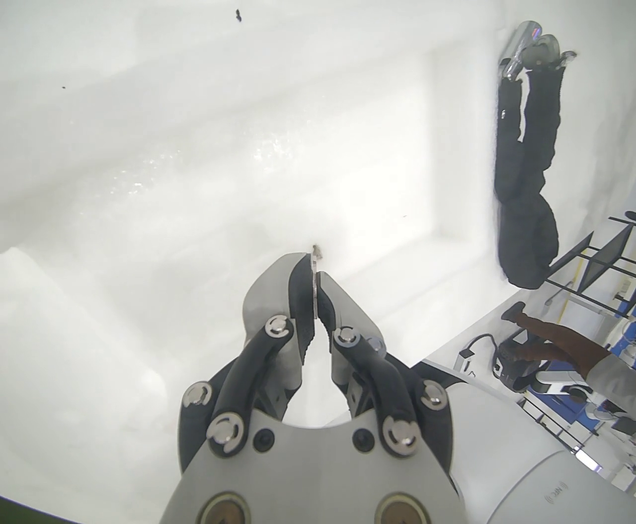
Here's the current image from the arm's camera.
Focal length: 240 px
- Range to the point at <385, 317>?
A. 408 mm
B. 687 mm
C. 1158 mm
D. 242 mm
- D.
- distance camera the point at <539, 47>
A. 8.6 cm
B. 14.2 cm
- B.
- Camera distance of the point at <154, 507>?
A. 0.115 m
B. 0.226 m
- B.
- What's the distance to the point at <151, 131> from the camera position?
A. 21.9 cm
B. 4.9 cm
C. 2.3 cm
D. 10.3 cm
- D.
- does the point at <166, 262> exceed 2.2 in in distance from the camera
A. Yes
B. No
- A.
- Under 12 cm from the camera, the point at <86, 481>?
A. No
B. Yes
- A.
